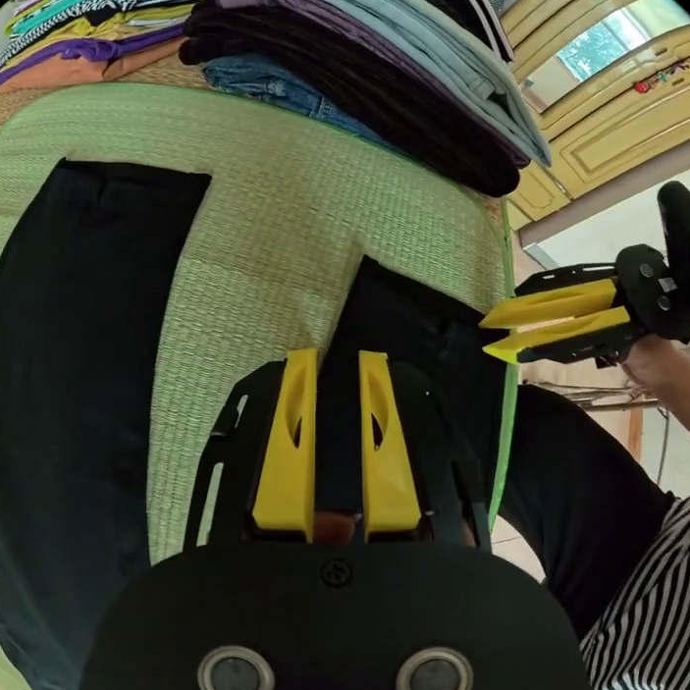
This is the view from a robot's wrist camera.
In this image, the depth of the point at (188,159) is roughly 210mm.
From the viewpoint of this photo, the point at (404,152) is 294mm away.
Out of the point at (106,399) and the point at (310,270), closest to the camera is the point at (106,399).
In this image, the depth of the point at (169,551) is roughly 150mm.
